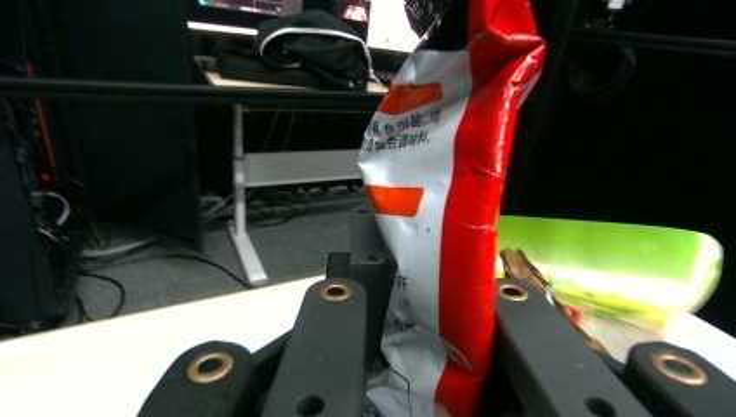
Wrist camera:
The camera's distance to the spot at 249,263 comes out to 1496mm.
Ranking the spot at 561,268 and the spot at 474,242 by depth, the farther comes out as the spot at 561,268.
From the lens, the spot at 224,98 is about 917mm away.
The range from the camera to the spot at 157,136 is 1241mm.
